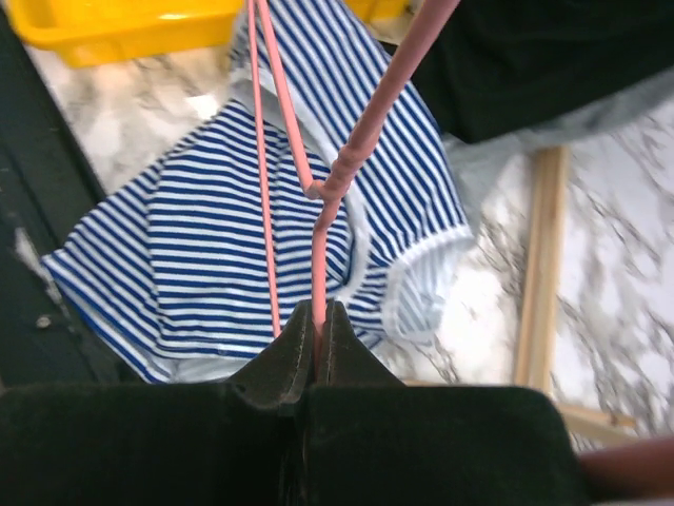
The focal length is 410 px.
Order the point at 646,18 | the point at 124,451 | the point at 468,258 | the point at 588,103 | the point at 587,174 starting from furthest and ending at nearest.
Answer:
1. the point at 587,174
2. the point at 468,258
3. the point at 588,103
4. the point at 646,18
5. the point at 124,451

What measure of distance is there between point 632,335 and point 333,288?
0.377 meters

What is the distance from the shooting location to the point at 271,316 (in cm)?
33.7

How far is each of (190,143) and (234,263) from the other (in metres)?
0.114

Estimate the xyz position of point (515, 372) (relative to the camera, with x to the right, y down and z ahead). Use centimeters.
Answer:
(18.4, 12.3, 43.1)

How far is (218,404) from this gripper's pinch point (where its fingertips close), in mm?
113

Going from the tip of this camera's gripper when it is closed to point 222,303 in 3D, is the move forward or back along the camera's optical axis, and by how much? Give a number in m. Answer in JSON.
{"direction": "forward", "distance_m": 0.191}

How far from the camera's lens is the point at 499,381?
43.2cm

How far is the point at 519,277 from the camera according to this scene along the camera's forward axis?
45.4cm

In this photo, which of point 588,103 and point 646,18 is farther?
point 588,103

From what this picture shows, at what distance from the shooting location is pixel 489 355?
43.3 cm

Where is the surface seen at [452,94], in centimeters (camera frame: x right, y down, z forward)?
(9.7, -13.9, 35.7)

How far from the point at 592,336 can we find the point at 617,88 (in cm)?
27.0

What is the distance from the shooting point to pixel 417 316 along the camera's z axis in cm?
34.6

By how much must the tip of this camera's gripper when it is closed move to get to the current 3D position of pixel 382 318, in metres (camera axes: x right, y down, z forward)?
(0.039, 0.029, 0.165)

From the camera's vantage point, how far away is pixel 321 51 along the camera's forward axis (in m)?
0.329

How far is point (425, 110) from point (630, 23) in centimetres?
15.8

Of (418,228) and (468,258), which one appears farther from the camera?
(468,258)

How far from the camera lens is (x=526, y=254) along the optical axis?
460mm

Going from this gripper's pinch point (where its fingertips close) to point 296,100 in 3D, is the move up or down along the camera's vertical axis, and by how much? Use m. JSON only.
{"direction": "up", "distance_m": 0.146}

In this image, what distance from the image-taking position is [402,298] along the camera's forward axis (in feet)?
1.069

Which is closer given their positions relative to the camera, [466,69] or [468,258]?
[466,69]

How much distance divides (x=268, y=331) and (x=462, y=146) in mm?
248

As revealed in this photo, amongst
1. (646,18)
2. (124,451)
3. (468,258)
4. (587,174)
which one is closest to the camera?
(124,451)

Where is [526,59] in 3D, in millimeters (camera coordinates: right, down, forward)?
(152, -160, 334)

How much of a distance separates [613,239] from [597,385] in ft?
0.567

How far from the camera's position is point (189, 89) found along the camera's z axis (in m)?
0.394
